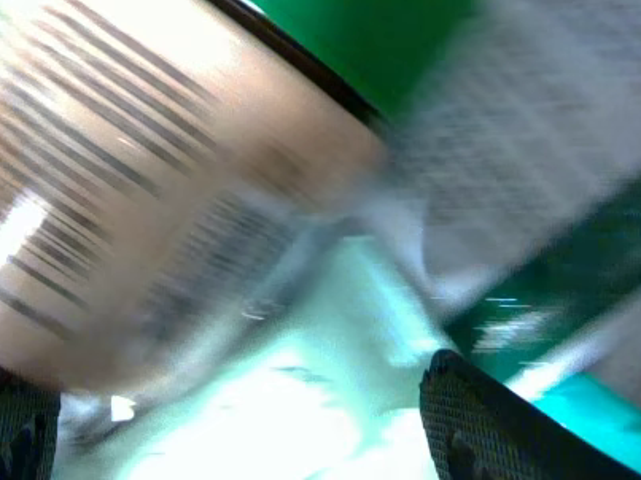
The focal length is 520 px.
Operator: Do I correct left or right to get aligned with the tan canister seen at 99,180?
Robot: left
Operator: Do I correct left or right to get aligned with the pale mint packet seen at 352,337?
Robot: right
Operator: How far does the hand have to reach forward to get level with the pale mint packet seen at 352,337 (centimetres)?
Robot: 1 cm
